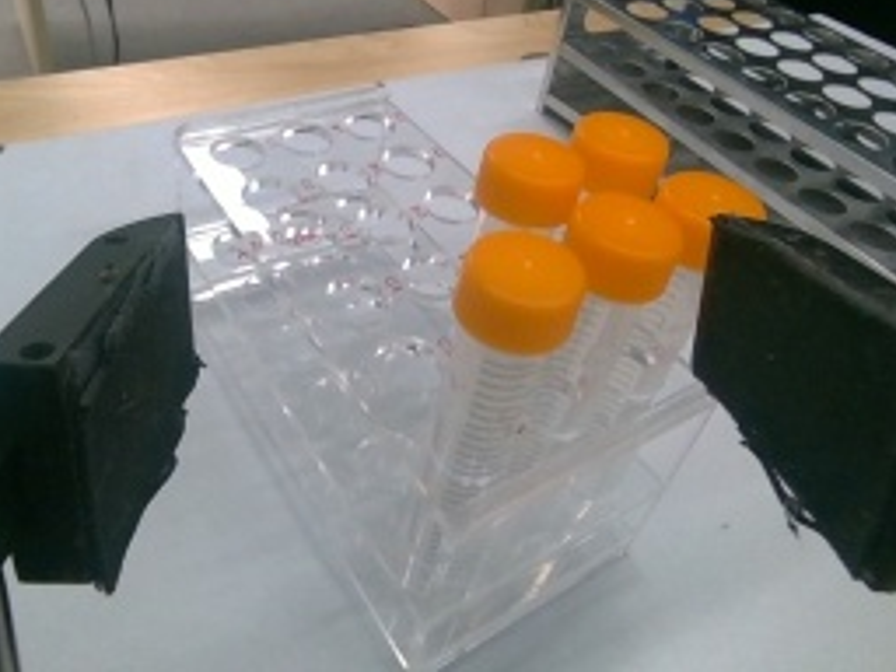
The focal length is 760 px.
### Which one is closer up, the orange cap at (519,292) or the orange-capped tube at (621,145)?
The orange cap.

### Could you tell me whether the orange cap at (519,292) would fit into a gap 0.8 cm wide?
No.

